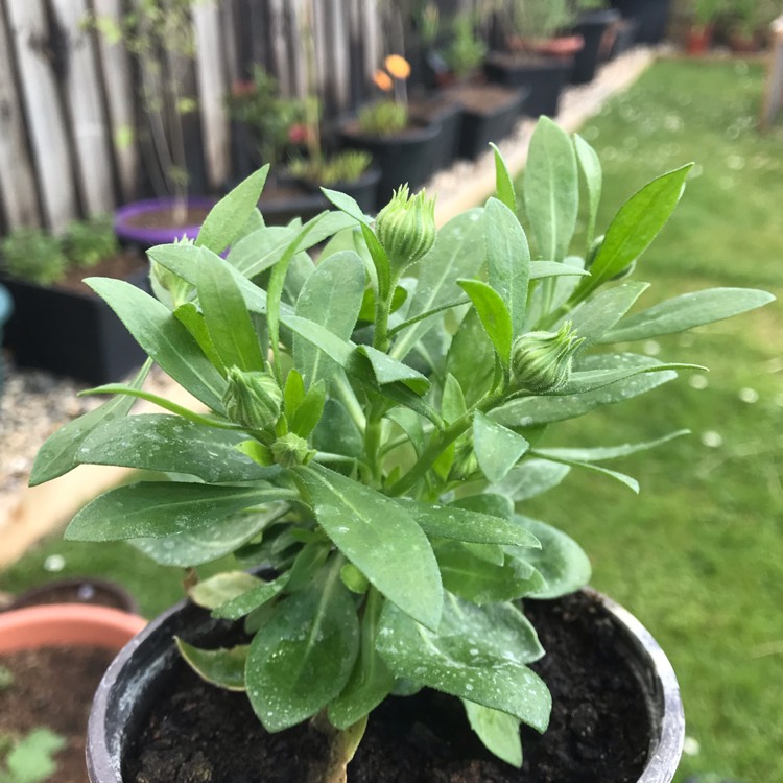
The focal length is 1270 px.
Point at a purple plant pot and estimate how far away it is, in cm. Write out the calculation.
Location: (159, 231)
Edges: (114, 229), (213, 206)
Span in pixels = sqrt((213 - 114)^2 + (229 - 206)^2) = 102 px
Real span ≈ 27.0 cm
Depth = focal length * real span / span in pixels = 1270 * 27.0 / 102 = 336.2 cm
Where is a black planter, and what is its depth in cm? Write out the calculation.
Location: (397, 155)
Edges: (342, 145), (432, 160)
Span in pixels = sqrt((432 - 342)^2 + (160 - 145)^2) = 91 px
Real span ≈ 30.7 cm
Depth = focal length * real span / span in pixels = 1270 * 30.7 / 91 = 428.5 cm
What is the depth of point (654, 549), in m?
2.809
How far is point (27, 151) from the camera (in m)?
3.244
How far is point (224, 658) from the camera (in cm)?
188.7
